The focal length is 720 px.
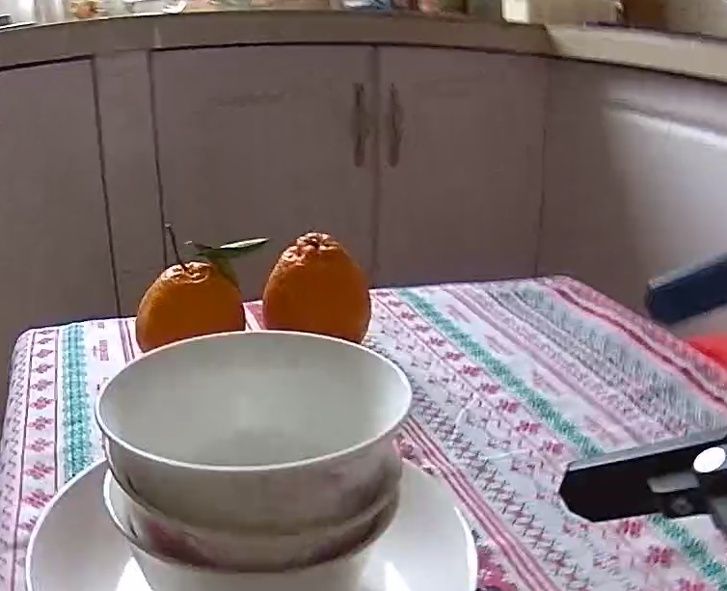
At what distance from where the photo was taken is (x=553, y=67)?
1.342 metres

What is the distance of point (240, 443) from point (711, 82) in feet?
3.332

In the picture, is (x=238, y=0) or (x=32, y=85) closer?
(x=32, y=85)

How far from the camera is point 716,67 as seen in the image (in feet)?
3.078

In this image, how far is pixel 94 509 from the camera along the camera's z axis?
0.299 m

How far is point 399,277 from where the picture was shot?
1.363 meters

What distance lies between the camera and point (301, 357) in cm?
29.4

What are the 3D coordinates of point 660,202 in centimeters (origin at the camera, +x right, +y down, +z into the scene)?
(51.0, -17.2, 115.2)

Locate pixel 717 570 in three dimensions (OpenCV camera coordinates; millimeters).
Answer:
(197, 135, 333)

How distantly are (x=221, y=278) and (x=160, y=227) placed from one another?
2.229 ft

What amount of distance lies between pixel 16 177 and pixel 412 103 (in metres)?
0.678

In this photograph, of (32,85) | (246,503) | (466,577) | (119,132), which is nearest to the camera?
(246,503)

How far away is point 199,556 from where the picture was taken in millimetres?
209

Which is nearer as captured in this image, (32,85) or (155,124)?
(32,85)

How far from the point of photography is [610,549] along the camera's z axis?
13.80 inches

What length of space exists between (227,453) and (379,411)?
64 mm

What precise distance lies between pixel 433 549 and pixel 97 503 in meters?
0.154

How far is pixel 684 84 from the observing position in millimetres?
1048

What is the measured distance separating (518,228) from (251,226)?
1.820 feet

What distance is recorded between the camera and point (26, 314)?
1.076 m

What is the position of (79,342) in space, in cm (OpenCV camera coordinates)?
(-23.1, 3.5, 55.5)

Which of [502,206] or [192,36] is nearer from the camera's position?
[192,36]

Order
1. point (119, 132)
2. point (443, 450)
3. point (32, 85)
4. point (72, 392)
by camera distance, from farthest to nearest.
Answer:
point (119, 132) > point (32, 85) > point (72, 392) > point (443, 450)
